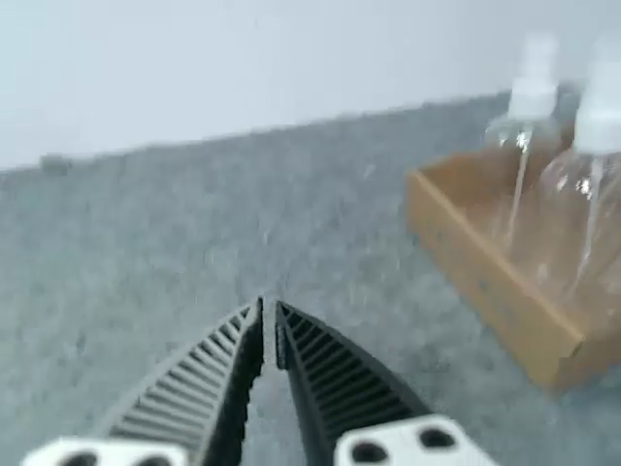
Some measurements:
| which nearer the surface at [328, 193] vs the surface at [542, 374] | the surface at [542, 374] |
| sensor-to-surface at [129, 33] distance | 0.434 metres |
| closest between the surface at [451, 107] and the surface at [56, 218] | the surface at [56, 218] |
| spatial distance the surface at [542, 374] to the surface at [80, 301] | 0.323 metres |
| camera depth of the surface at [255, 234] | 0.384 metres |
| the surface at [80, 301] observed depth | 0.342 metres |
